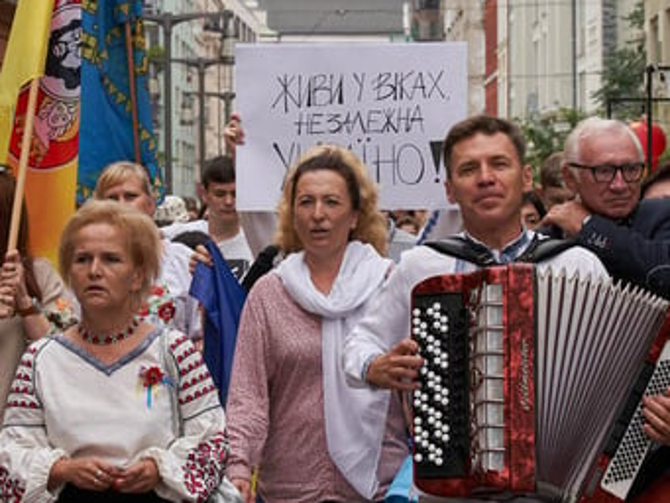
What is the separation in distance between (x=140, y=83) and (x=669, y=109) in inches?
1451

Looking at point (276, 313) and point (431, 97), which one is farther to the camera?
point (431, 97)

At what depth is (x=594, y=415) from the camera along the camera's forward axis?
247 inches

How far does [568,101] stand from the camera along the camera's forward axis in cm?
7202

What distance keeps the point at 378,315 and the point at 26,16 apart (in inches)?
86.6

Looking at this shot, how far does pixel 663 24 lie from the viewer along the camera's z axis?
53.4 m

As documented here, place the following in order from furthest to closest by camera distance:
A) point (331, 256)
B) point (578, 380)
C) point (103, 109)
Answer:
point (103, 109) → point (331, 256) → point (578, 380)

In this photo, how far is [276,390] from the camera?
7.30m

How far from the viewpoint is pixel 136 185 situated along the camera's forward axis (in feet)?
31.0

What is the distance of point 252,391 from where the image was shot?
23.6 ft

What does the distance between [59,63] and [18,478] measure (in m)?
3.60

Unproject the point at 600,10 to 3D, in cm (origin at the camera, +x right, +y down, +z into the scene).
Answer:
(680, -617, 6264)

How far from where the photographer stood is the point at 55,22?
32.9 feet

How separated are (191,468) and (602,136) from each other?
159 centimetres

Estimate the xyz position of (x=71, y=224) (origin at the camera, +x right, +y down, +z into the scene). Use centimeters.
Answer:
(-72, -7, 660)

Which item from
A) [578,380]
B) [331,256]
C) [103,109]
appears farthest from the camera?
[103,109]

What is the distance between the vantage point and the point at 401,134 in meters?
10.7

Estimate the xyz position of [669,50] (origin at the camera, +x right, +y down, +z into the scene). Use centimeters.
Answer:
(717, -432, 5249)

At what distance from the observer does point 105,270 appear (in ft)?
21.4

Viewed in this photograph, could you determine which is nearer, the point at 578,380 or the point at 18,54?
the point at 578,380

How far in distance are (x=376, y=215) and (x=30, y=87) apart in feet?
4.34

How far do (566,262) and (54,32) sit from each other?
3.94m
